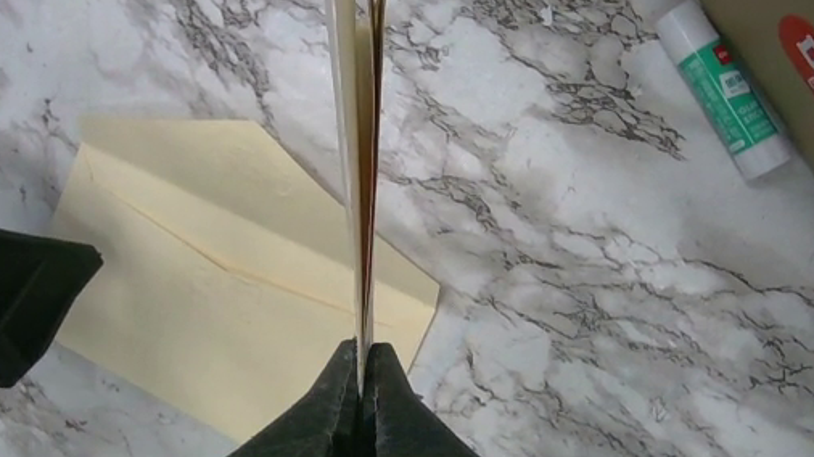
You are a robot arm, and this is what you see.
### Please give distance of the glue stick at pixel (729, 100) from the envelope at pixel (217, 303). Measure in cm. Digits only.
26

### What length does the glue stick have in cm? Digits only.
8

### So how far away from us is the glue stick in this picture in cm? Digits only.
27

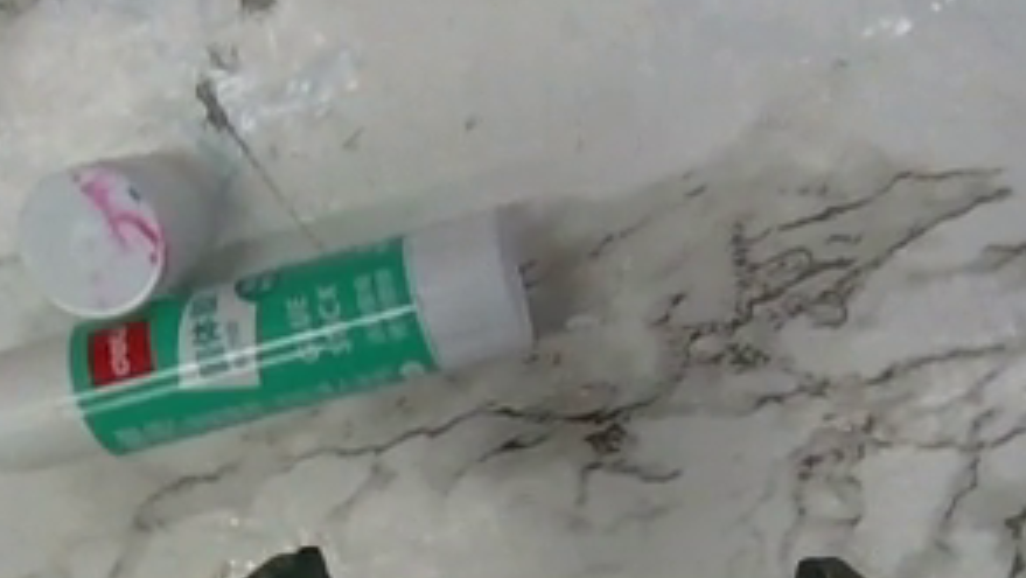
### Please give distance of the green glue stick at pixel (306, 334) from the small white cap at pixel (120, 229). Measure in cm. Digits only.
3

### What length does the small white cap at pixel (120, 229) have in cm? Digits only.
3

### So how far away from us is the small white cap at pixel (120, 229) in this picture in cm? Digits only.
18

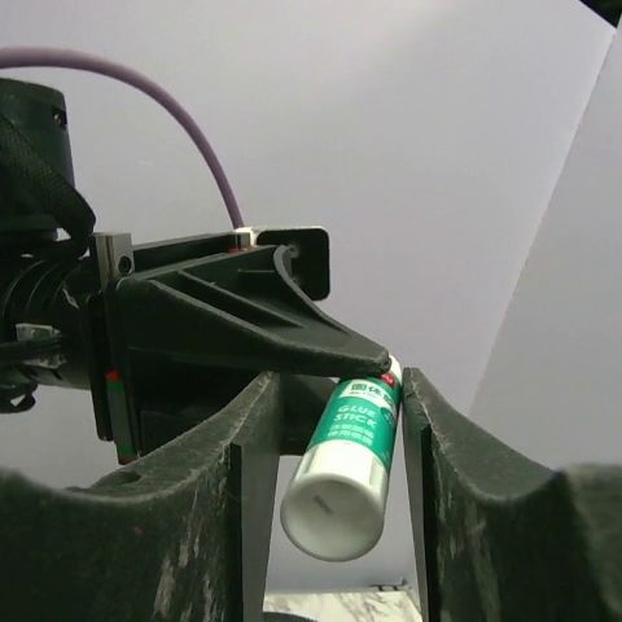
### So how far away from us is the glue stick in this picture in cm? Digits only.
10

